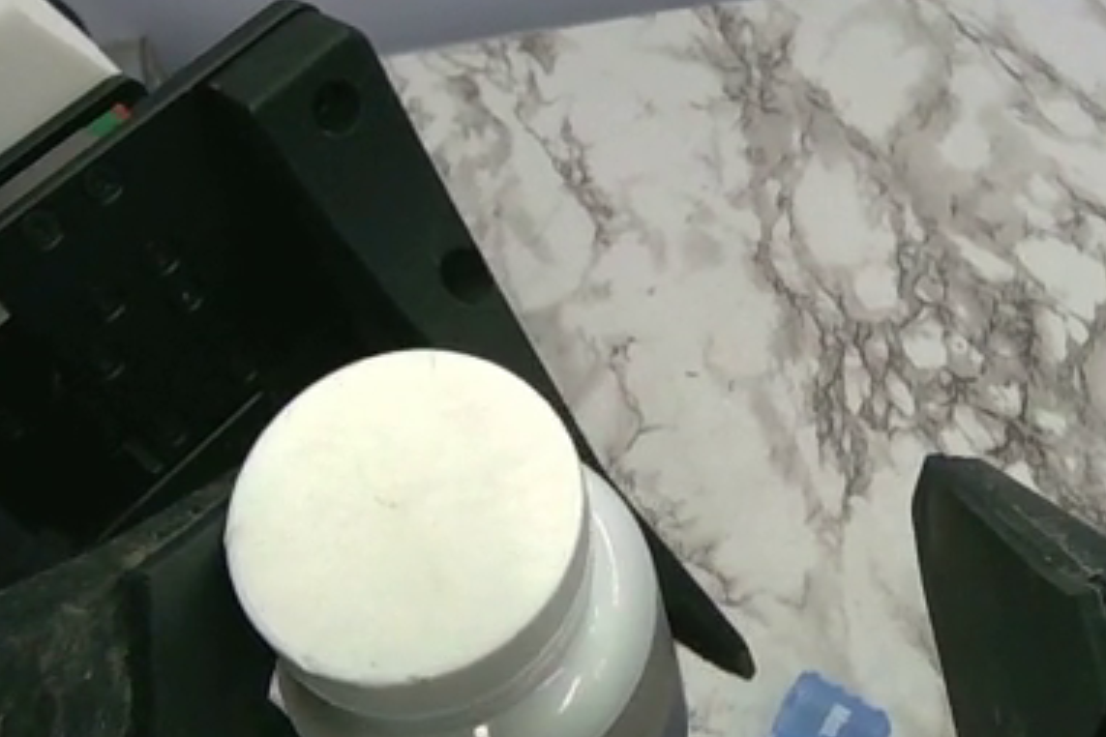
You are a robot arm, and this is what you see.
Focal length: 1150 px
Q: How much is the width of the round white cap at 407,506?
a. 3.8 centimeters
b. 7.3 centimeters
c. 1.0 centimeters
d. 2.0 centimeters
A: a
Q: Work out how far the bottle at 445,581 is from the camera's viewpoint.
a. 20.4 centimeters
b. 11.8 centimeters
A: b
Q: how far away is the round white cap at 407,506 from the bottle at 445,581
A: 1.0 centimeters
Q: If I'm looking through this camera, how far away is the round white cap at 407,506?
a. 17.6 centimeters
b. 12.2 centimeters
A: b
